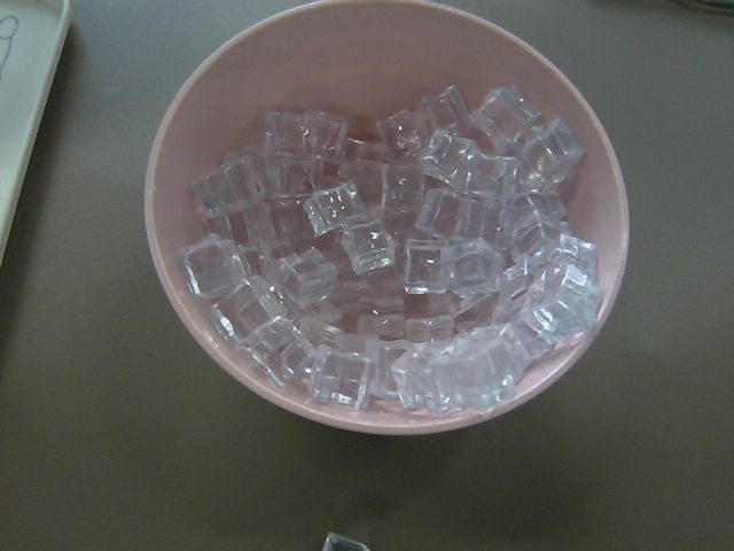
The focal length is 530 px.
what is distance of pixel [579, 504] to the camera
Report lengths in mm.
281mm
what is distance of pixel [84, 426] to the camera
Report lengths in mm.
272mm
what is distance of pixel [613, 397] to the camera
Report lengths in mm.
300mm
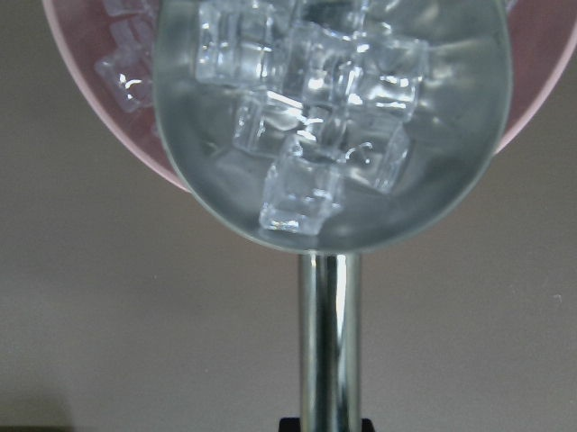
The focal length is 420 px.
what is distance of pixel [535, 93] to the camera
Report lengths in mm.
161mm
what is distance of pixel [13, 222] to the camera
Report lengths in mm.
250mm
what is distance of pixel [266, 349] to the camera
Report lengths in mm.
251mm
